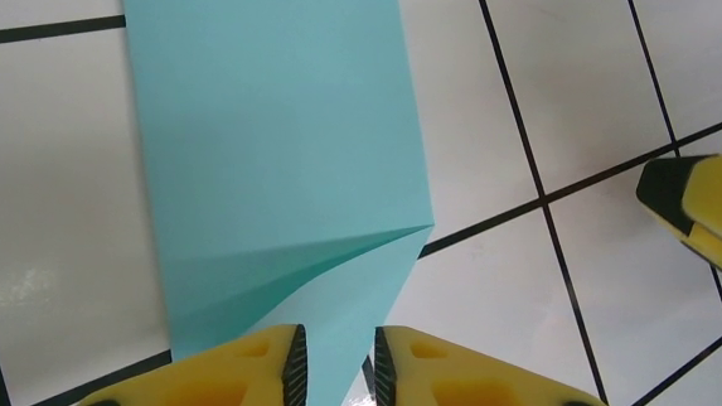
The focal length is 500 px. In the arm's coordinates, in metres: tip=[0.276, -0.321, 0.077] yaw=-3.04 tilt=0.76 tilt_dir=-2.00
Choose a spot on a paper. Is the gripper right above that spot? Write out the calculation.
Paper: pixel (274, 139)
Where the gripper would land: (243, 312)
Gap right in the image ~ 0.008 m
Gap up in the image ~ 0.056 m
Image right, in the arm's axes = (cos(yaw), sin(yaw)) = (cos(-3.04), sin(-3.04)) = (-0.995, -0.101)
Image up, in the arm's axes = (-sin(yaw), cos(yaw)) = (0.101, -0.995)
Move = gap right * image right + gap up * image up = 0.008 * (-0.995, -0.101) + 0.056 * (0.101, -0.995) = (-0.002, -0.057) m
Target = tip + move = (0.276, -0.321) + (-0.002, -0.057) = (0.274, -0.378) m
Distance to move = sqrt((-0.002)**2 + (-0.057)**2) = 0.057 m
Lined up (within 0.02 m)? 0.057 >= 0.02, so no
